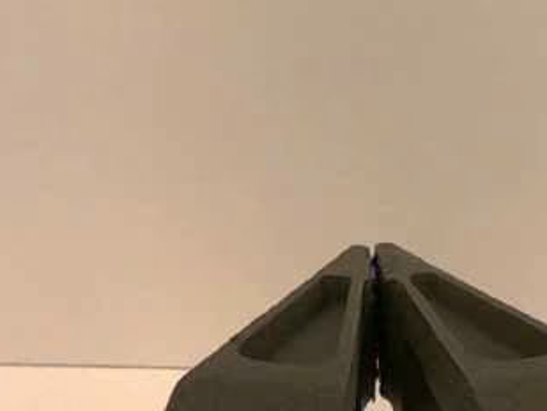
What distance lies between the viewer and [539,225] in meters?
0.62

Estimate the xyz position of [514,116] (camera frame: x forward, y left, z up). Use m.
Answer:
(0.581, -0.191, 0.071)

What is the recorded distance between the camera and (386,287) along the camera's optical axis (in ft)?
0.40

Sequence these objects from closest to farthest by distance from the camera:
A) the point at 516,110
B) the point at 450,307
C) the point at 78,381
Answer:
the point at 450,307 → the point at 516,110 → the point at 78,381

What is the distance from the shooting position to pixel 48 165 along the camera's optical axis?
64.0 cm

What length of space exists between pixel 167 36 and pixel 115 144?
0.337 ft

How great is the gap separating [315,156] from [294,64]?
0.257 ft

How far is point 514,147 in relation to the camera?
592mm

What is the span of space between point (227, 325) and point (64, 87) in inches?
9.84

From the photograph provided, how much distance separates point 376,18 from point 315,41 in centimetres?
4.9

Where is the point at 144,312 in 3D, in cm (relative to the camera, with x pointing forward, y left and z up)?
(69.4, 11.3, -9.4)

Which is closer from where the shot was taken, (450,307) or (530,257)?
(450,307)

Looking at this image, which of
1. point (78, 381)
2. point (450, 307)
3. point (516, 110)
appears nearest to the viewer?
point (450, 307)

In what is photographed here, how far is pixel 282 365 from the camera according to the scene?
90 millimetres

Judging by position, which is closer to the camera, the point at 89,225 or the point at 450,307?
the point at 450,307

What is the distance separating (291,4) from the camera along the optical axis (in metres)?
0.56

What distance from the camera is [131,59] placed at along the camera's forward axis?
0.59m

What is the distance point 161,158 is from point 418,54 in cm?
22.4

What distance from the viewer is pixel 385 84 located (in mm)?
578

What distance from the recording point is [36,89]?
0.61m

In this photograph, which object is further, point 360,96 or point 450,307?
point 360,96

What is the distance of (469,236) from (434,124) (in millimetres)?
105

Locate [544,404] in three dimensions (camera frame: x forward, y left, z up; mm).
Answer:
(77, -28, -20)
